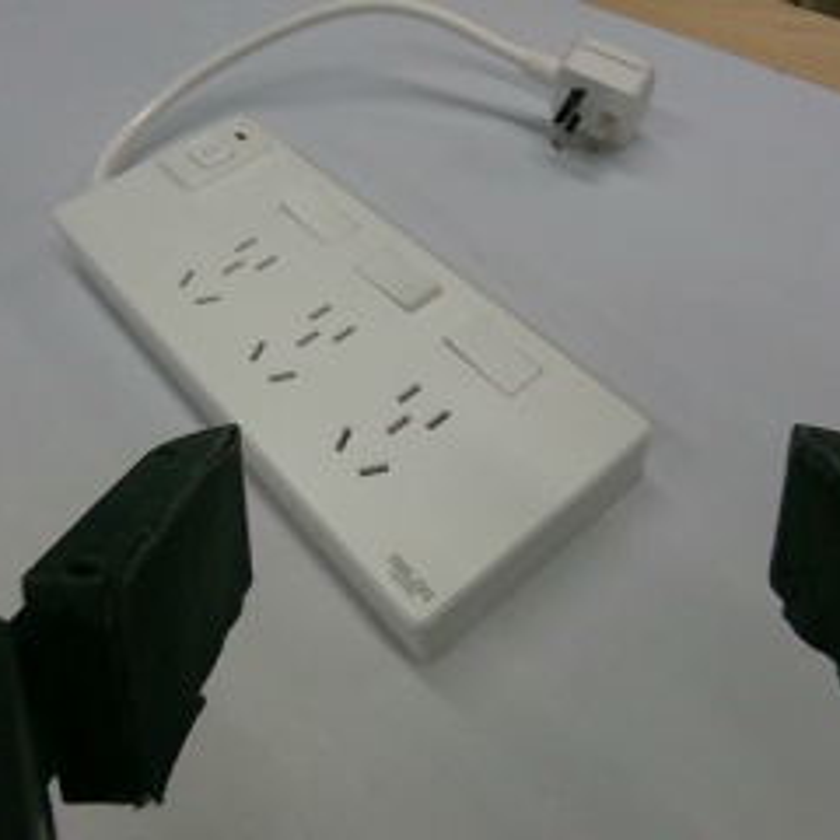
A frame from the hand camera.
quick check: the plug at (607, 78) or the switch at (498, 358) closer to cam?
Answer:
The switch.
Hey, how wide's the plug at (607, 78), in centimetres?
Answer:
3.6 centimetres.
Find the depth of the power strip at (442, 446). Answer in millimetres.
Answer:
207 millimetres.
